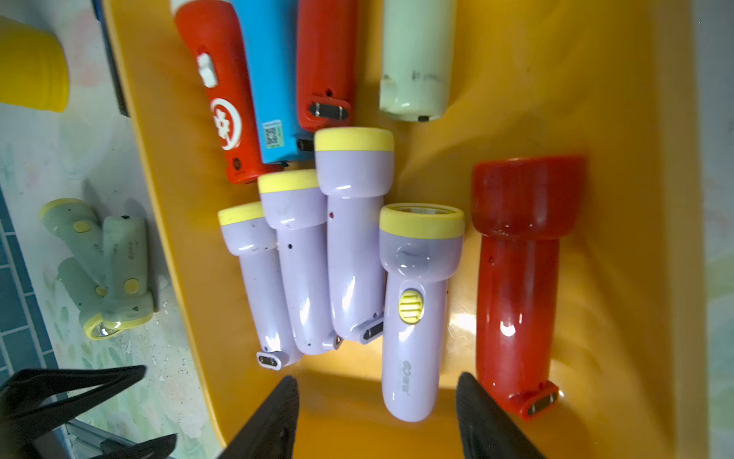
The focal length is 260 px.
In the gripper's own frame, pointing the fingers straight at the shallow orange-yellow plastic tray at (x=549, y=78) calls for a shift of 0.09 m right and 0.10 m up.
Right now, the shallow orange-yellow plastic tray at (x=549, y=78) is 0.16 m from the gripper tips.
